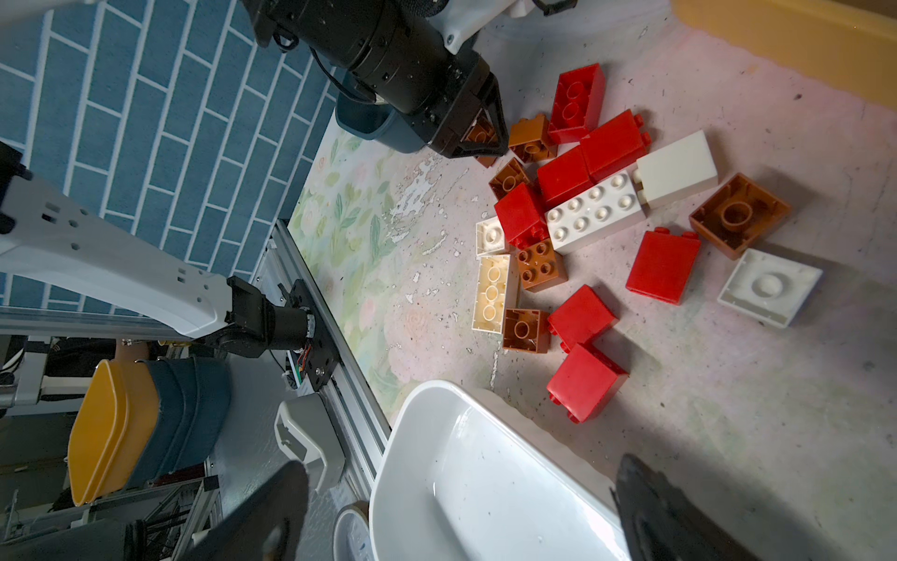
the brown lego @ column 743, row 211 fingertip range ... 21.0 cm
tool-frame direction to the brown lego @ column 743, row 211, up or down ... up
